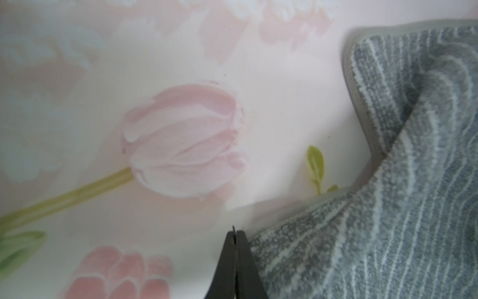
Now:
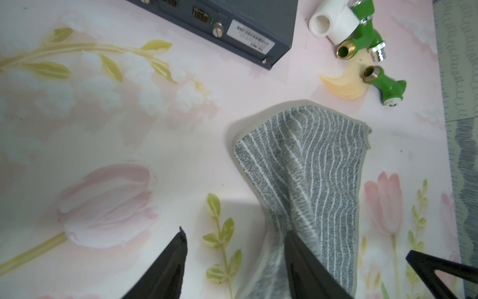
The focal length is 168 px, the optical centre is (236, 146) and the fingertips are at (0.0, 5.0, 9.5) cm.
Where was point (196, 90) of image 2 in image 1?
out of view
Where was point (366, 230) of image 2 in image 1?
out of view
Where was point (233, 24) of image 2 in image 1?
out of view
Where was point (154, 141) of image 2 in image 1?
[243, 56]
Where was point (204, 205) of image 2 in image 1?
[303, 160]
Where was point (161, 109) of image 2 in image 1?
[254, 11]
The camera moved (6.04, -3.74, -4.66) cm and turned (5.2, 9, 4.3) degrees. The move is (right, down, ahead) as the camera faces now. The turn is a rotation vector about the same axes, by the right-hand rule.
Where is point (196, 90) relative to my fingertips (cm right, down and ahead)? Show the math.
Same point in image 1: out of view, so can't triangulate
Depth by eye ≈ 17.4 cm
Right of the camera ≈ -4.1 cm
Down from the camera ≈ -5.4 cm
From the fingertips = (right, down, depth) - fingertips = (-4.1, -5.4, 17.4) - (0.0, 5.0, 9.5) = (-4.1, -10.4, 7.9) cm
Between the fingers? no
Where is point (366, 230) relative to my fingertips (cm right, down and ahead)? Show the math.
Same point in image 1: out of view, so can't triangulate
Depth by eye ≈ 24.3 cm
Right of the camera ≈ 18.9 cm
Down from the camera ≈ 11.5 cm
From the fingertips = (right, down, depth) - fingertips = (18.9, 11.5, 24.3) - (0.0, 5.0, 9.5) = (18.9, 6.5, 14.8) cm
Between the fingers? no
